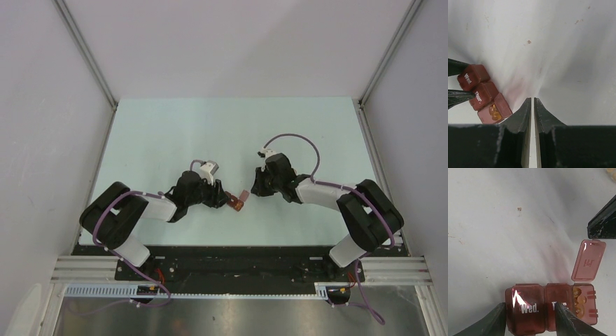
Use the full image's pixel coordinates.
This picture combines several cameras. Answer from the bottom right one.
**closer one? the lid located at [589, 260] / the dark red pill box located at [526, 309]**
The dark red pill box.

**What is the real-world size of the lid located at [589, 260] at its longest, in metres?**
0.04m.

